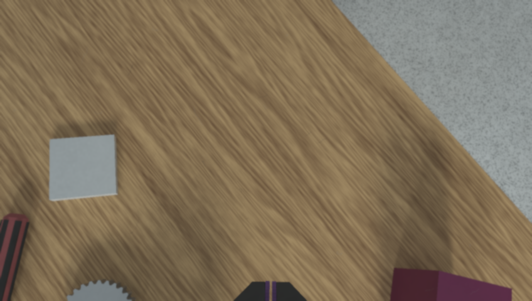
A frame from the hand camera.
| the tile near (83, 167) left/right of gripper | Left |
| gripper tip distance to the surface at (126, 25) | 279 mm |
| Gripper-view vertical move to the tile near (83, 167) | Up |
